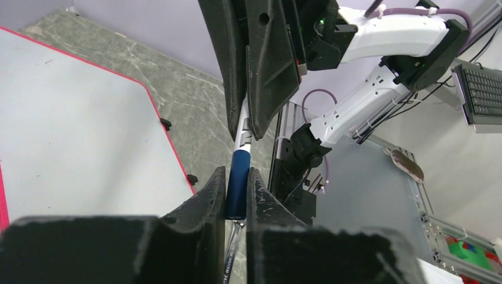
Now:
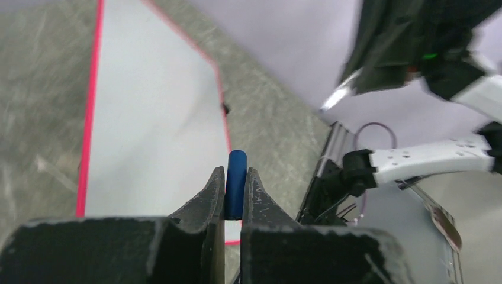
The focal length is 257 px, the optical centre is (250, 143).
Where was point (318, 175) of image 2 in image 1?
[277, 157]
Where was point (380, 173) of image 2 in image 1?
[324, 141]
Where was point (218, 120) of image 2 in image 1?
[161, 138]
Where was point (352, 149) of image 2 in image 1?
[302, 122]
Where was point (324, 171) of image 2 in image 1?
[281, 151]
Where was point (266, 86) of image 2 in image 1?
[203, 87]
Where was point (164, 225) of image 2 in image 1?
on the gripper
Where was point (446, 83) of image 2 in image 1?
moved
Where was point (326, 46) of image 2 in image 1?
hidden
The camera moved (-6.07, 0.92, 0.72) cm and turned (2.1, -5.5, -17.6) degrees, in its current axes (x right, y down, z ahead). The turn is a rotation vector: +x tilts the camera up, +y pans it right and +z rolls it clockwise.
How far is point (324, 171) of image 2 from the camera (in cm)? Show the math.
Same point in image 1: (281, 151)
Lens distortion: small
Without the rotation = (281, 151) rotated by (-2.1, 5.5, 17.6) degrees = (301, 173)
Shift in x = 301 - 324 = -23 px
Pixels from centre = 301 - 250 = 51 px
Depth = (focal length * move right - pixels from centre * move ahead) / shift = (257 * (-6.07) - 51 * 0.72) / (-23) = (-1559.99 - 36.72) / (-23) = -1596.71 / (-23) = 69.4 cm
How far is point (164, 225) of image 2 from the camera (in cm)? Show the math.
Same point in image 1: it moves with the camera, so can't triangulate
Depth ≈ 3.7 cm
